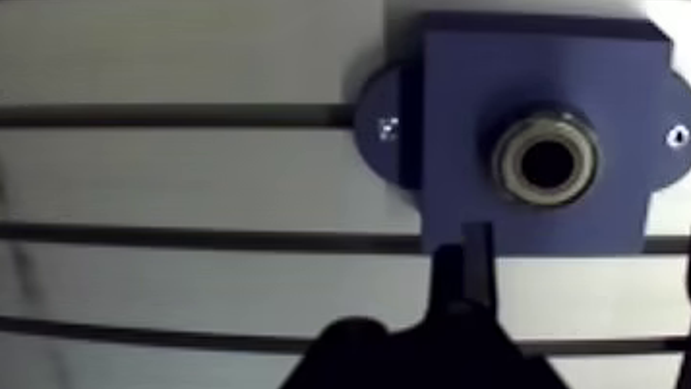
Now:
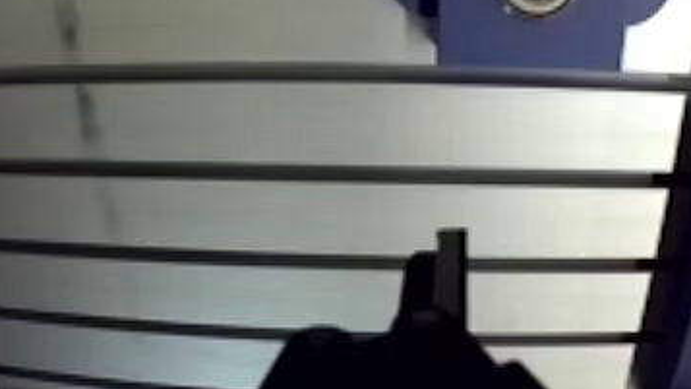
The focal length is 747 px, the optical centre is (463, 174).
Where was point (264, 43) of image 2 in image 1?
[217, 209]
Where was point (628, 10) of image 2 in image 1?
[652, 176]
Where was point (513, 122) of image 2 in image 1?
[512, 294]
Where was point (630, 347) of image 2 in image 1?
out of view
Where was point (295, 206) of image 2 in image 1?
[264, 376]
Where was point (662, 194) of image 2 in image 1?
[677, 358]
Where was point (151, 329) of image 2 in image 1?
out of view
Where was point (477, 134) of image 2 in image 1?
hidden
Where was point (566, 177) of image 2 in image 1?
[571, 344]
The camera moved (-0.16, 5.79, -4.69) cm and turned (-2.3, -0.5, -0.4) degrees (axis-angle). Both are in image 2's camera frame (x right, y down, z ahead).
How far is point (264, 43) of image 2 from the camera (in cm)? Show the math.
In image 1: (217, 209)
Lens distortion: too large to triangulate
Depth ≈ 30.9 cm
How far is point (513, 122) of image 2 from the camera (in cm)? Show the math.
In image 1: (512, 294)
Lens distortion: small
Without the rotation = (512, 294) rotated by (2.3, 0.5, 0.4) degrees = (518, 264)
Parallax in y = 264 − 122 = 142 px
Pixels from centre = 264 − 174 = 90 px
Depth = (focal length × move down − pixels from centre × move ahead) / parallax = (747 × 5.79 − 90 × (-4.69)) / 142 = (4325.13 − (-422.1)) / 142 = 4747.23 / 142 = 33.4 cm
